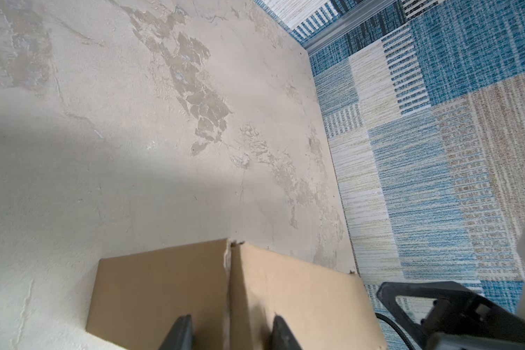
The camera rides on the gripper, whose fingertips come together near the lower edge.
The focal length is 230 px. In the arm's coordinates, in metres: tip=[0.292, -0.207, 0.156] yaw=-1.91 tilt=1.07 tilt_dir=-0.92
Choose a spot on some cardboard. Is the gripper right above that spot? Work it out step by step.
Cardboard: pixel (154, 283)
Spot straight below the gripper: (227, 331)
Error right in the picture ≈ -0.006 m
Error up in the picture ≈ 0.018 m
Picture right, in the arm's axes = (cos(yaw), sin(yaw)) = (cos(-1.91), sin(-1.91)) = (-0.333, -0.943)
Picture up, in the arm's axes = (-sin(yaw), cos(yaw)) = (0.943, -0.333)
Move = error right × picture right + error up × picture up = -0.006 × (-0.333, -0.943) + 0.018 × (0.943, -0.333) = (0.019, 0.000) m
Target = tip + move = (0.292, -0.207) + (0.019, 0.000) = (0.311, -0.207) m
Length of the move = √(0.019² + 0.000²) = 0.019 m
Lined up (within 0.02 m)? 0.019 < 0.02, so yes
